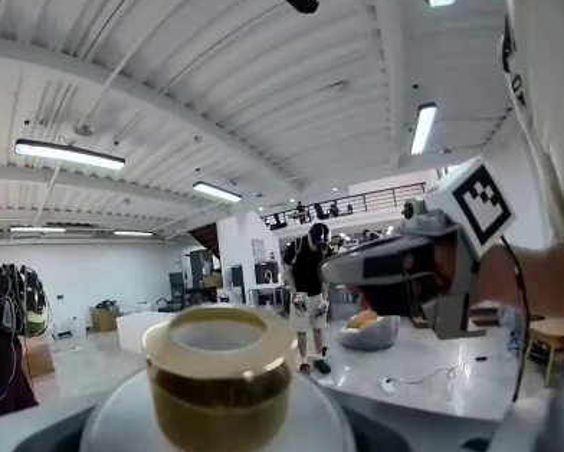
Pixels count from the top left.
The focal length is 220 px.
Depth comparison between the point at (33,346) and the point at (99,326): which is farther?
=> It would be the point at (99,326).
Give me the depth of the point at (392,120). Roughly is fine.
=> That's 10 ft.
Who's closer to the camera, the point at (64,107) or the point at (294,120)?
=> The point at (64,107), it seems.
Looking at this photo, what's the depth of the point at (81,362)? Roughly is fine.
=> It's roughly 7 ft from the lens.
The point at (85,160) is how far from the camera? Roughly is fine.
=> It's about 6 ft away.
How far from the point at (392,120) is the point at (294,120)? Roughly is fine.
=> Looks like 5 ft.
